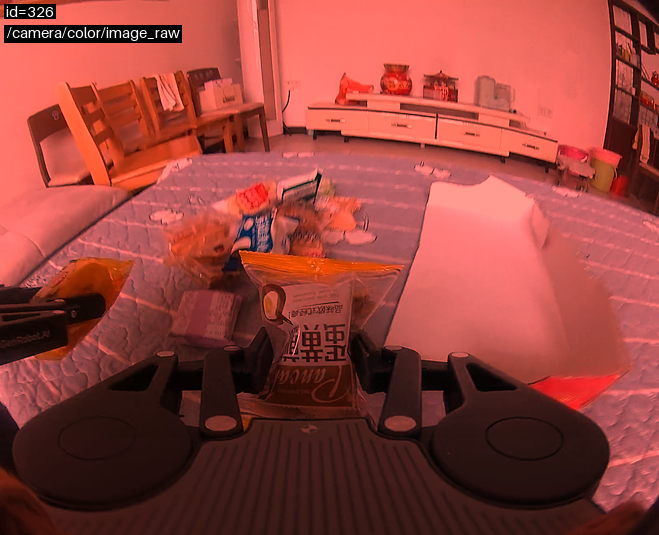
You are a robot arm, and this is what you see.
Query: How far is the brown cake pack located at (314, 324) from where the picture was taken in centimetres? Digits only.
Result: 11.0
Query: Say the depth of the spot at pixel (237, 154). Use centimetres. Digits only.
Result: 61.0
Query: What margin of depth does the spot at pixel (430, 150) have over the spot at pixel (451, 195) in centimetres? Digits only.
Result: 182.3
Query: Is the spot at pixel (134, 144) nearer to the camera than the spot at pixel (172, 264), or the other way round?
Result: spot at pixel (172, 264)
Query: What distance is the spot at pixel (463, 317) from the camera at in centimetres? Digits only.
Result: 22.0
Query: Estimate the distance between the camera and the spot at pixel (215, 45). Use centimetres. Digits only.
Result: 194.3
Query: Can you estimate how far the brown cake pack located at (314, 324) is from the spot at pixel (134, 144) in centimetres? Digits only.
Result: 163.9
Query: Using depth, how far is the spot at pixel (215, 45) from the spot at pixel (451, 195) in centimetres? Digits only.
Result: 249.1
